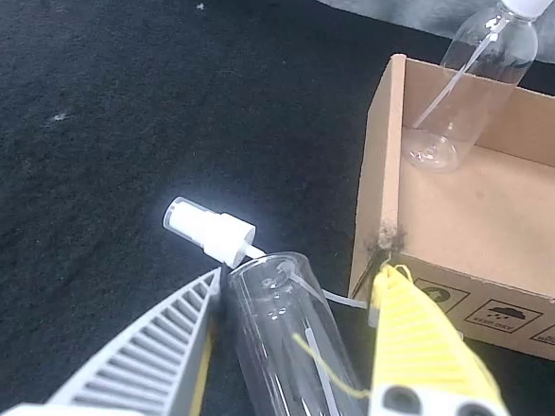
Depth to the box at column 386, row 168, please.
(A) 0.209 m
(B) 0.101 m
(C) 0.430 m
(A) 0.209 m

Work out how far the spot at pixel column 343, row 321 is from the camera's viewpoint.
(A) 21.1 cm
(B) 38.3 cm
(A) 21.1 cm

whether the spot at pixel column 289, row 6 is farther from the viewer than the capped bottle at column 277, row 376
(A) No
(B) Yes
(B) Yes

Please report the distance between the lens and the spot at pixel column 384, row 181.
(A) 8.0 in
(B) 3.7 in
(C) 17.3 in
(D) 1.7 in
(A) 8.0 in

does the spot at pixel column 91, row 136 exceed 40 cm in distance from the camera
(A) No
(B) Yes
(A) No

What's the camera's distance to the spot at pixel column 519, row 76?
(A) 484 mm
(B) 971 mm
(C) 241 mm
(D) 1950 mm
(C) 241 mm

